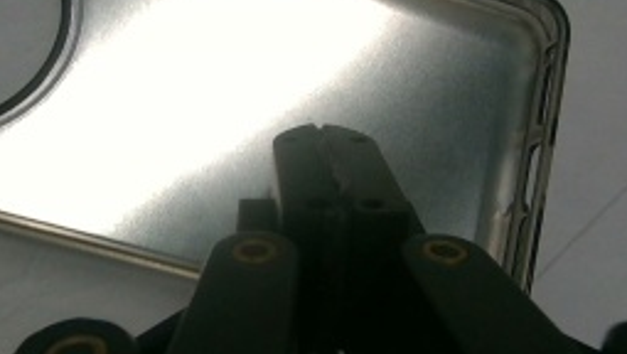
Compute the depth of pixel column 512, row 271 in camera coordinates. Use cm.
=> roughly 11.6 cm
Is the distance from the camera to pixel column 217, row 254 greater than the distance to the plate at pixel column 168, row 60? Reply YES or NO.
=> NO
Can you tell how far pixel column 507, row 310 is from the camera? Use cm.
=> roughly 6.8 cm
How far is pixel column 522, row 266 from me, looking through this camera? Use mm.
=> roughly 116 mm
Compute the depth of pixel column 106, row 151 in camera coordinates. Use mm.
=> roughly 106 mm
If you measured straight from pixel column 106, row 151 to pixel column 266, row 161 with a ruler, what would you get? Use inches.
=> roughly 1.3 in
